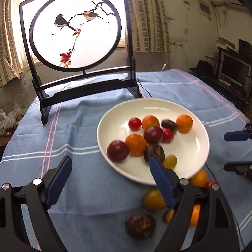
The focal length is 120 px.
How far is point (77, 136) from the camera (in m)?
0.294
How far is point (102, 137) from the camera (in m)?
0.247
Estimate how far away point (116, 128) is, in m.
0.292
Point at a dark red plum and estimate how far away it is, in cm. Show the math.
Position in the image: (117, 150)
Endpoints: (109, 159), (125, 143)
Span in pixels = sqrt((125 - 109)^2 + (159 - 143)^2) = 23 px
True span: about 3.9 cm
Depth = focal length * true span / span in pixels = 120 * 3.9 / 23 = 20.3 cm
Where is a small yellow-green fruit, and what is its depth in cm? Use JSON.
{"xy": [170, 162], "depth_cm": 17.7}
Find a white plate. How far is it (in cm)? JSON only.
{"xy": [110, 119], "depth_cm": 29.7}
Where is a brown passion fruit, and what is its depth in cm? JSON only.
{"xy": [140, 225], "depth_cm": 11.7}
